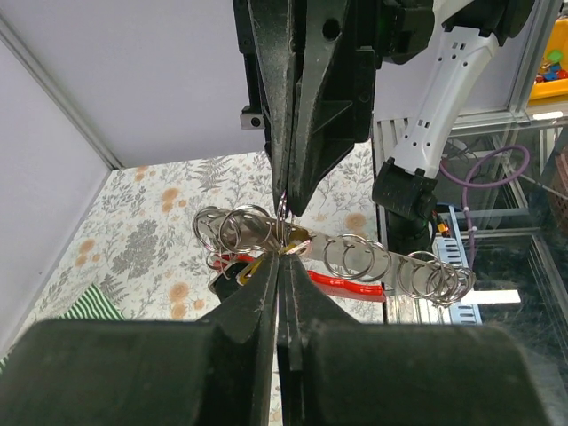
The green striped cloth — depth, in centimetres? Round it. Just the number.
66
